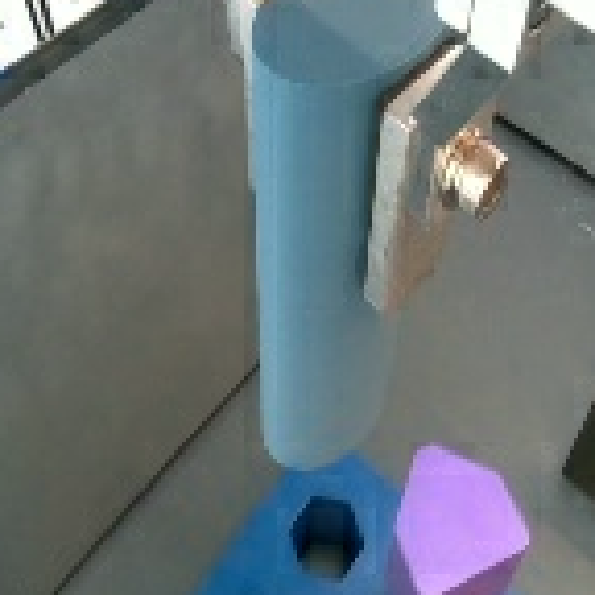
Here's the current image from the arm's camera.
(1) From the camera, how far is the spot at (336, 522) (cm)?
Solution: 40.8 cm
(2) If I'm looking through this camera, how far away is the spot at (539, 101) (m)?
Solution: 0.626 m
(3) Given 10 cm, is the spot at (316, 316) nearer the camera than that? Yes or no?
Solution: no
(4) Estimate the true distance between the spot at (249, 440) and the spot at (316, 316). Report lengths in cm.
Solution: 32.7 cm
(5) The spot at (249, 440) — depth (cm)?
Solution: 47.3 cm
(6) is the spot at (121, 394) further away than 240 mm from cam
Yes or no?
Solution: yes
